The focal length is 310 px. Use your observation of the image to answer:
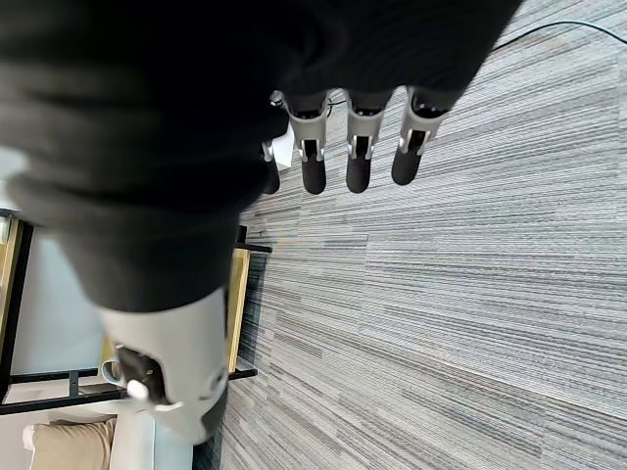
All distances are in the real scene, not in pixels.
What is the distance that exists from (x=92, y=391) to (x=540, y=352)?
1.323 metres

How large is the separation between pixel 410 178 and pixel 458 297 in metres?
0.574

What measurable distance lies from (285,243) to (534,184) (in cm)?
80.2

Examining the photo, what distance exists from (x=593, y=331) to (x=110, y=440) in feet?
6.003

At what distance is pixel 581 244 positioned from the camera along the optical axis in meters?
0.506

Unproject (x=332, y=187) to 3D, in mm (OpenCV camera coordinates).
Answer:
(107, -207, 1016)

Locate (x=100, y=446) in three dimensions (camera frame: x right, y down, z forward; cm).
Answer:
(-93.5, 92.2, 140.7)

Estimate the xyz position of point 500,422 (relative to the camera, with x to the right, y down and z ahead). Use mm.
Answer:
(365, 317, 558)

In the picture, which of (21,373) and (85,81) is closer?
(85,81)

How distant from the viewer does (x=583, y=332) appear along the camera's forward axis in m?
0.487

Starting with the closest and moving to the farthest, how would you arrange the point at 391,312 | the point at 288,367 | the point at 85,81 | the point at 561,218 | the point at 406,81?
the point at 85,81 → the point at 406,81 → the point at 561,218 → the point at 391,312 → the point at 288,367

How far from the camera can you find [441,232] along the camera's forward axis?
27.76 inches

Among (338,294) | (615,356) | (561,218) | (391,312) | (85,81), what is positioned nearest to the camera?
(85,81)

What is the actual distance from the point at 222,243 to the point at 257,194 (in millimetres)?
12

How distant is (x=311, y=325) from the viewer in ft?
3.343

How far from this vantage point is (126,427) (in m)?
1.247

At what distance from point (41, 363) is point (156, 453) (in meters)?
0.548

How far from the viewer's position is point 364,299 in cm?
85.2

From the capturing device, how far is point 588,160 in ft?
1.677

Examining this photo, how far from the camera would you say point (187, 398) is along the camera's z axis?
7.5 cm

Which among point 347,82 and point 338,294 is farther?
point 338,294

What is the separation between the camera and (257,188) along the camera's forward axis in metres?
0.060

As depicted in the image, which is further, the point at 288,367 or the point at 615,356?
the point at 288,367
